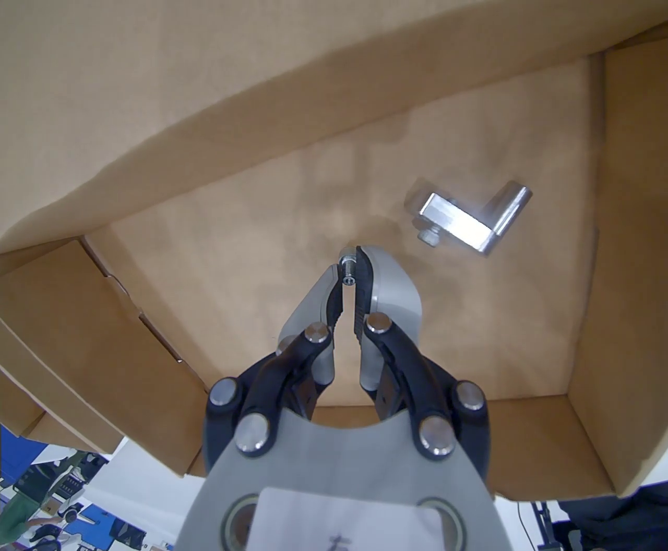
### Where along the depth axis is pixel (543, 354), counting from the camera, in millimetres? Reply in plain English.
The depth of pixel (543, 354) is 155 millimetres.

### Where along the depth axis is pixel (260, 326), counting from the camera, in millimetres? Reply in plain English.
The depth of pixel (260, 326) is 181 millimetres.

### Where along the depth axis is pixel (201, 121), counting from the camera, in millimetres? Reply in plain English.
The depth of pixel (201, 121) is 62 millimetres.

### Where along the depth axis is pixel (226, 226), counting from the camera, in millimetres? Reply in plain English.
The depth of pixel (226, 226) is 144 millimetres.

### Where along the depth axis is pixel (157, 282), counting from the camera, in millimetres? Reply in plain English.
The depth of pixel (157, 282) is 176 millimetres.

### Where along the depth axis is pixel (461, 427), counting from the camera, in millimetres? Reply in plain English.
The depth of pixel (461, 427) is 63 millimetres.

